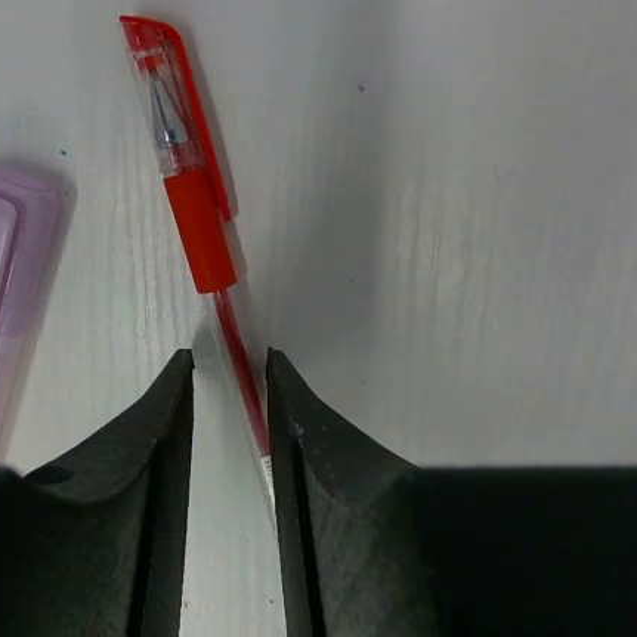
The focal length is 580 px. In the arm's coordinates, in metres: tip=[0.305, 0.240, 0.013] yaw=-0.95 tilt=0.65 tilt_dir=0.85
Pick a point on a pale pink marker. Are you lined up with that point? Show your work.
Pale pink marker: at (5, 222)
Where the gripper would land if lowered straight down: (230, 360)
Gap right in the picture ~ -0.051 m
Gap up in the picture ~ 0.038 m
Picture right, in the arm's axes = (cos(yaw), sin(yaw)) = (cos(-0.95), sin(-0.95)) = (0.582, -0.813)
Picture up, in the arm's axes = (-sin(yaw), cos(yaw)) = (0.813, 0.582)
Move = gap right * picture right + gap up * picture up = -0.051 * (0.582, -0.813) + 0.038 * (0.813, 0.582) = (0.001, 0.064) m
Target = tip + move = (0.305, 0.240) + (0.001, 0.064) = (0.306, 0.304) m
Distance to move = sqrt(0.001**2 + 0.064**2) = 0.064 m
Lined up (within 0.02 m)? 0.064 >= 0.02, so no
